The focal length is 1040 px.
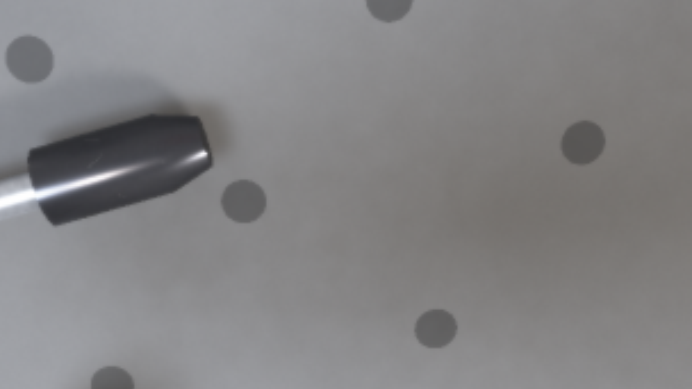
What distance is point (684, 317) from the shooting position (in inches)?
7.38

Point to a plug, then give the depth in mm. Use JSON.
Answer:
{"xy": [60, 183], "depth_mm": 159}

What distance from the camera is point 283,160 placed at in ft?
0.57

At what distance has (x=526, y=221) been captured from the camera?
18.0cm

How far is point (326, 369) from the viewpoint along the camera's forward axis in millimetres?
185

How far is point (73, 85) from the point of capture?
0.552 feet

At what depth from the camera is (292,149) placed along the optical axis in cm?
17.4
